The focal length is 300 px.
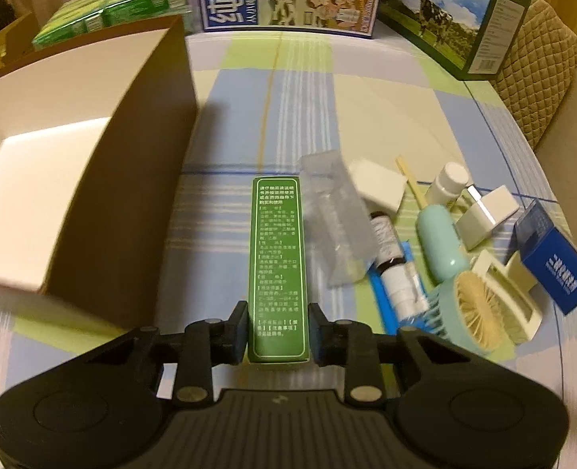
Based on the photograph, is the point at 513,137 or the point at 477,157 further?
the point at 513,137

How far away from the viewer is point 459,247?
7.78 inches

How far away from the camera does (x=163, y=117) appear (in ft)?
0.647

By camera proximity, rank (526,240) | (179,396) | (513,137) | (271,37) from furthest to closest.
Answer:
(271,37), (513,137), (526,240), (179,396)

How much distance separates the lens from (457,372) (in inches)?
2.44

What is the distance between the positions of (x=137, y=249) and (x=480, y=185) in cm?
32.6

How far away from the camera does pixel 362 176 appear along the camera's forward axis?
234mm

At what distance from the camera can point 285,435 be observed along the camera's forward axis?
4.8cm

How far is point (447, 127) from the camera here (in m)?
0.311

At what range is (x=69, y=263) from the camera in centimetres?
9.7

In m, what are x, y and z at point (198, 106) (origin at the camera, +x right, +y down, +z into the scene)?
(-0.100, -0.143, 0.301)

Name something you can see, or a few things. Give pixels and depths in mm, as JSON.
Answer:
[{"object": "tabletop", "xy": [222, 113], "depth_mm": 297}, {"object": "green carton", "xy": [278, 257], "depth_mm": 154}, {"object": "brown box", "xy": [155, 182], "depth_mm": 195}]

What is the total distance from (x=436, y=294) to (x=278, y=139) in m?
0.199

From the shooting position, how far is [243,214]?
0.240 meters

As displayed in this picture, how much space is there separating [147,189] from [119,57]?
0.549 feet

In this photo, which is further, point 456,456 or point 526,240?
point 526,240

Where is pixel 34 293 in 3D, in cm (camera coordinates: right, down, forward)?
(-9.7, 2.3, 8.1)

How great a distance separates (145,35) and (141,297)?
23.1cm
